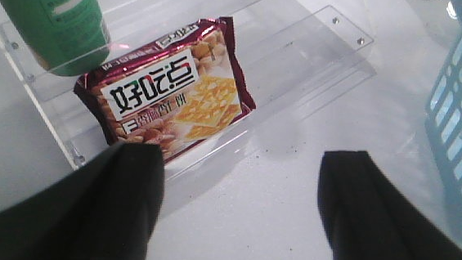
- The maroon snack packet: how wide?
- 0.135 m
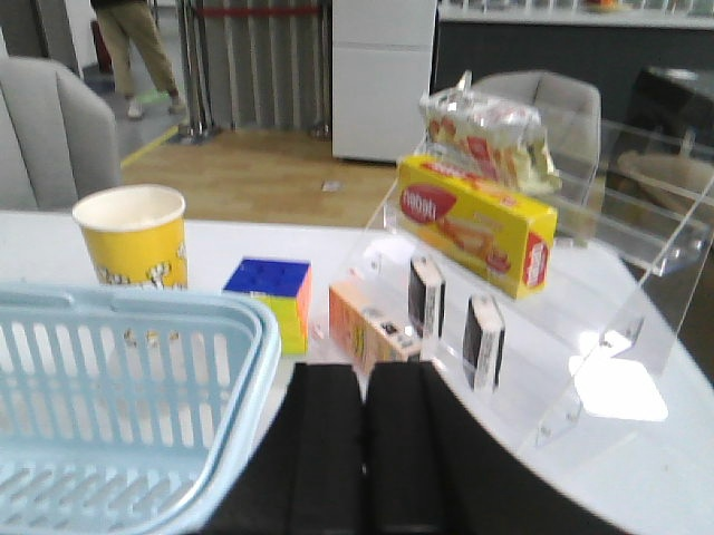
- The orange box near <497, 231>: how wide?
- 0.087 m
